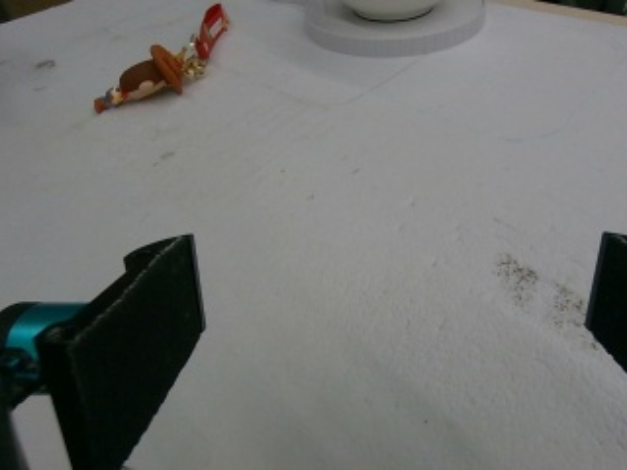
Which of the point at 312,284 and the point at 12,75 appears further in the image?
the point at 12,75

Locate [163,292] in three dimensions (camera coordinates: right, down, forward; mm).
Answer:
(-27, 10, 80)

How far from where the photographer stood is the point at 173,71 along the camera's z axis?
333mm

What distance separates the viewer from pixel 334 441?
0.145 m

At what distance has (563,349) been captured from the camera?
6.04 inches

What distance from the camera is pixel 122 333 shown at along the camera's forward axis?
6.8 cm

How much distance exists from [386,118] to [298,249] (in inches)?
4.86

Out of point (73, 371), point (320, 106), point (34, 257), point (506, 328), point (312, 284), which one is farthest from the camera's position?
point (320, 106)

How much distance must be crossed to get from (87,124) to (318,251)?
0.230 m

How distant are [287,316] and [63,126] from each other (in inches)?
10.21

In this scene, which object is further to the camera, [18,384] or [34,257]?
[34,257]

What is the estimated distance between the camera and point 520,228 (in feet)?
0.650

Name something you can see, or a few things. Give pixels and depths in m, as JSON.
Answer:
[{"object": "keychain", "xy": [153, 67], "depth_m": 0.328}]

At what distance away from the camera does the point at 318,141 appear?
27.2 centimetres

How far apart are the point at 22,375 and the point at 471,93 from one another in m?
0.297

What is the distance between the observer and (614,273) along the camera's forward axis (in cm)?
8.1

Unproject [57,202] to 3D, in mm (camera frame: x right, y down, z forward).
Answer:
(-152, -19, 267)

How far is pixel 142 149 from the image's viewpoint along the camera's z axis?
0.966 ft
